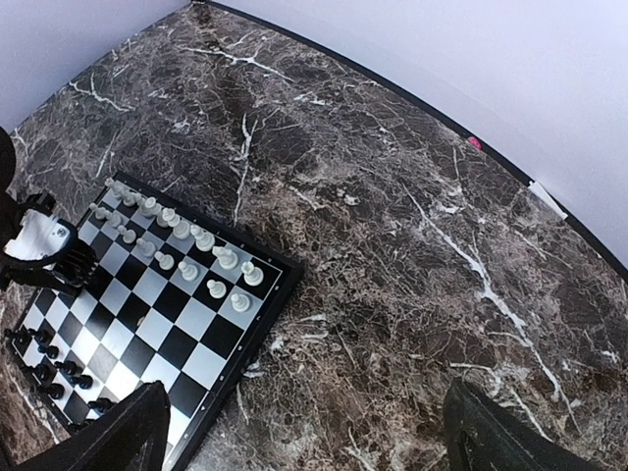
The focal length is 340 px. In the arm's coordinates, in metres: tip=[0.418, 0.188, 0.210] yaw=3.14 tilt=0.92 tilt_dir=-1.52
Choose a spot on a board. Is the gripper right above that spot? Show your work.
Board: pixel (142, 326)
Spot straight below the gripper: (323, 399)
Offset right in the picture: about -0.173 m
Offset up in the picture: about 0.061 m
Picture right, in the arm's axes = (cos(yaw), sin(yaw)) = (cos(3.14), sin(3.14)) = (-1.000, 0.002)
Picture up, in the arm's axes = (-sin(yaw), cos(yaw)) = (-0.002, -1.000)
Move = offset right * picture right + offset up * picture up = -0.173 * (-1.000, 0.002) + 0.061 * (-0.002, -1.000) = (0.173, -0.061) m
New position = tip + move = (0.418, 0.188) + (0.173, -0.061) = (0.591, 0.127) m
Distance to move = sqrt(0.173^2 + (-0.061)^2) = 0.183 m
Lined up (within 0.02 m)? 0.183 >= 0.02, so no
